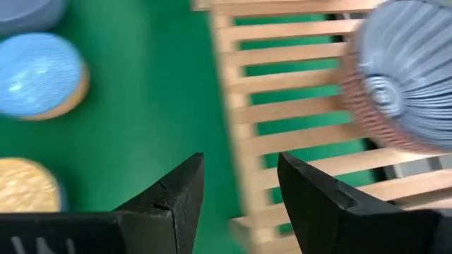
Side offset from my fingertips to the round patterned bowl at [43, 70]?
Close to 25.9 centimetres to the left.
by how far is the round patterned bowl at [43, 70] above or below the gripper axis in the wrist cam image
It's 1.9 centimetres up.
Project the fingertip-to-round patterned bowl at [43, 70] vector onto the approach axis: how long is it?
Looks like 22.4 centimetres.
